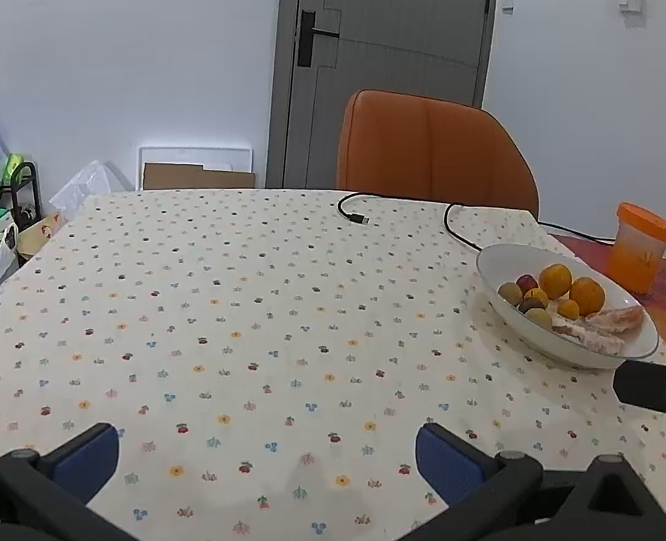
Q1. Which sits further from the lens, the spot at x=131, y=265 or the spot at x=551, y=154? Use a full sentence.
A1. Looking at the spot at x=551, y=154 and the spot at x=131, y=265, the one further back is the spot at x=551, y=154.

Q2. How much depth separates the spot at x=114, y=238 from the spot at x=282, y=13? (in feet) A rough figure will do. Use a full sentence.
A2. Depth-wise, the spot at x=282, y=13 exceeds the spot at x=114, y=238 by 4 feet.

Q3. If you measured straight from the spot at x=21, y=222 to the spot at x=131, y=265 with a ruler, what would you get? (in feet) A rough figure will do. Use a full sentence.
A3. Between the spot at x=21, y=222 and the spot at x=131, y=265, the distance is 5 feet.

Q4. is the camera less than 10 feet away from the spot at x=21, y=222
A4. Yes

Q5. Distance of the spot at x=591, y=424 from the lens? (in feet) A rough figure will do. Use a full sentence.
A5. The range from the camera to the spot at x=591, y=424 is 1 foot.

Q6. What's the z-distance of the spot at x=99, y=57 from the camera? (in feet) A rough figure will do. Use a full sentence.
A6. Looking through the camera, the spot at x=99, y=57 is about 5 feet away.

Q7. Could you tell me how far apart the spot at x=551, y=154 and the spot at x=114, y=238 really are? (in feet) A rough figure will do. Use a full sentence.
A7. Measured point to point, the spot at x=551, y=154 and the spot at x=114, y=238 are 5 feet apart.

